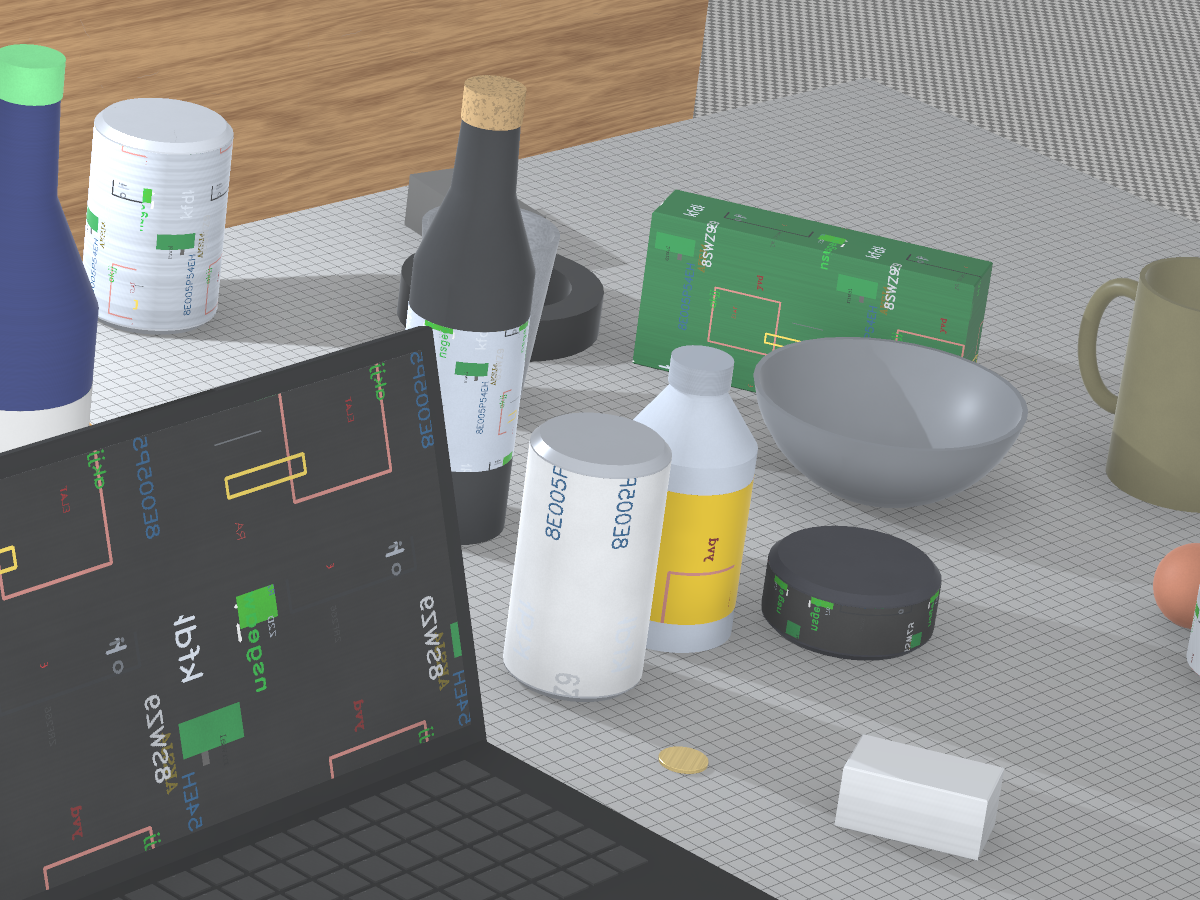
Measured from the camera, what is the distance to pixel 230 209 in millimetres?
2979

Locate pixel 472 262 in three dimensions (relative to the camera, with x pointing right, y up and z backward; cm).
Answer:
(-6.2, 9.1, -235.6)

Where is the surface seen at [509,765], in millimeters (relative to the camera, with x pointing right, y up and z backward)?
(-40, -141, -2183)

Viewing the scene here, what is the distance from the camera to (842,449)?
246.7 cm

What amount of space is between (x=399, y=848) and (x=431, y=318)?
0.36 meters

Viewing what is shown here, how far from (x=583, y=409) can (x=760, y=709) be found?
0.34 metres

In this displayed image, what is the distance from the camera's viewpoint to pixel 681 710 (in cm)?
227.9

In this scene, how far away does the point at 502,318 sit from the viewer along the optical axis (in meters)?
2.37

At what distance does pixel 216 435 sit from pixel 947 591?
49.8 centimetres

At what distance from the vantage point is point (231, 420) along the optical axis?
6.822ft

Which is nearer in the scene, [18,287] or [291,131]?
[18,287]

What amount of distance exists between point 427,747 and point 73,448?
0.826ft

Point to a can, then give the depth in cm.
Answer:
[586,556], 223.9 cm

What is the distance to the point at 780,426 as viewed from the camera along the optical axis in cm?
249.0

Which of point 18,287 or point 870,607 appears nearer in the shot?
point 18,287

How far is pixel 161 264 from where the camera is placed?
2587 mm

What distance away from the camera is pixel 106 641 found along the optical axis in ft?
6.67

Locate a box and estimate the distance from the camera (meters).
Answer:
[794, 286], 2.602 meters
